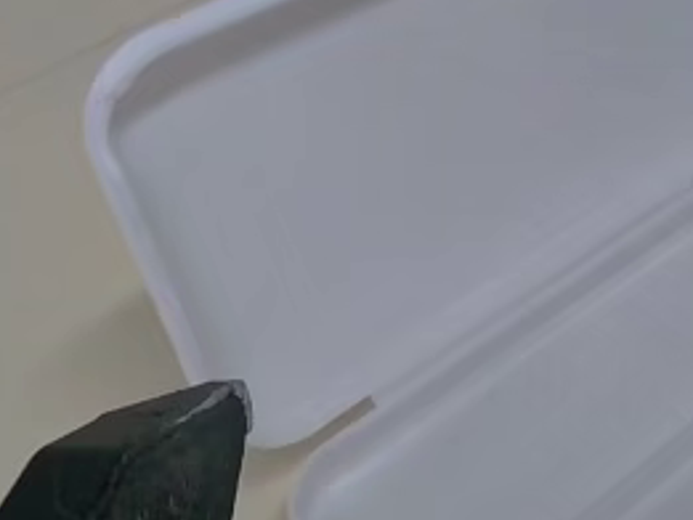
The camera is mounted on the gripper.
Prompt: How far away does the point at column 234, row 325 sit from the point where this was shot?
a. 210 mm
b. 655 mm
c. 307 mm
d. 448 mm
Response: a

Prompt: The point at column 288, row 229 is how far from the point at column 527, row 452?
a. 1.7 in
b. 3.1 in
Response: b

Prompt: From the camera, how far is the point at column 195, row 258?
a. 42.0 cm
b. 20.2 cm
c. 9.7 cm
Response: b

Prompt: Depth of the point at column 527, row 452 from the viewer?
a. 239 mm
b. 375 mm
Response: a

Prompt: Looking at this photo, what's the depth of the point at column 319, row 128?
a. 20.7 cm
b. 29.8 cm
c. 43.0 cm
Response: a

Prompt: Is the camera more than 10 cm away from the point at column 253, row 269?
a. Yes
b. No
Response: a

